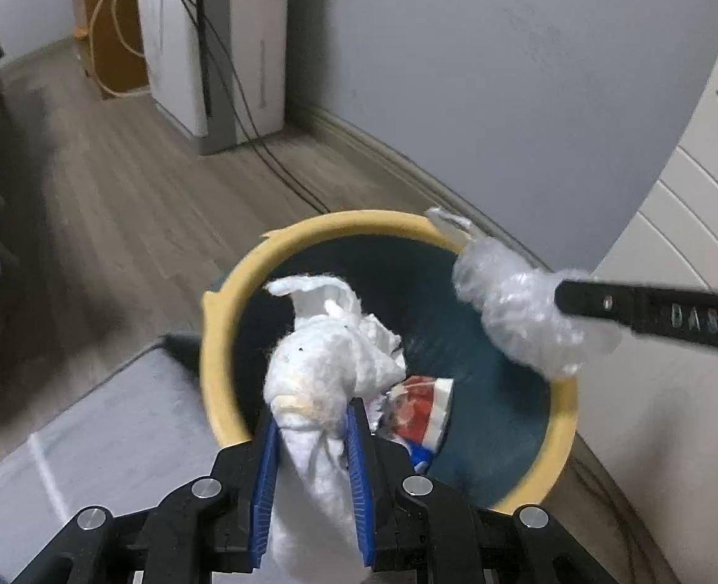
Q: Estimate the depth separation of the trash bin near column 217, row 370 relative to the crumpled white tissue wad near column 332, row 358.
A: around 9.1 centimetres
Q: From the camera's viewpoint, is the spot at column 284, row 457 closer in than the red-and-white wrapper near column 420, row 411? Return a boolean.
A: true
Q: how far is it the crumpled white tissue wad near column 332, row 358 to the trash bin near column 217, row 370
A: around 11.9 centimetres
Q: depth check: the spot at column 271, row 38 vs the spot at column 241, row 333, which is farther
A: the spot at column 271, row 38
